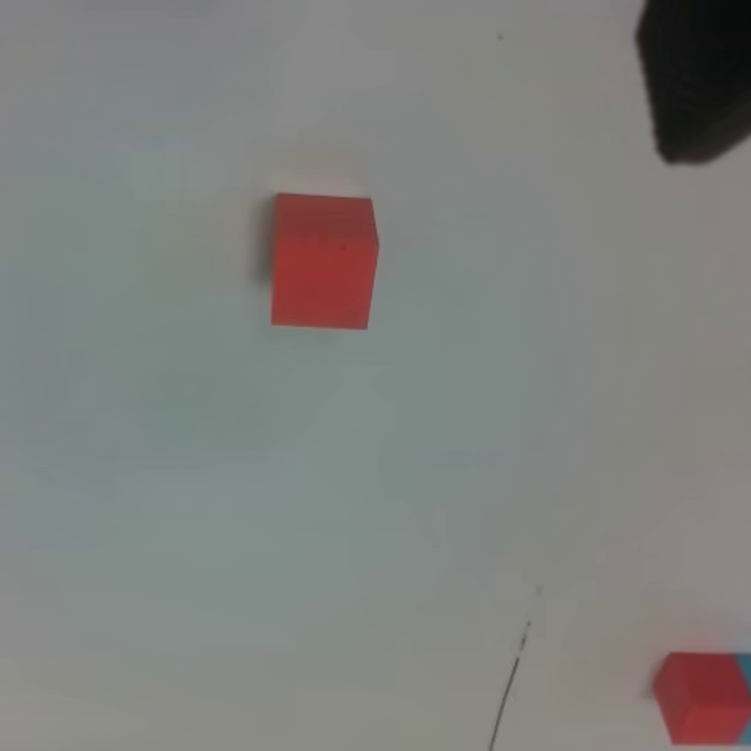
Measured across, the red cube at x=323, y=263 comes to 4.8 centimeters.
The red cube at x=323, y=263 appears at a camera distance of 35.9 centimeters.
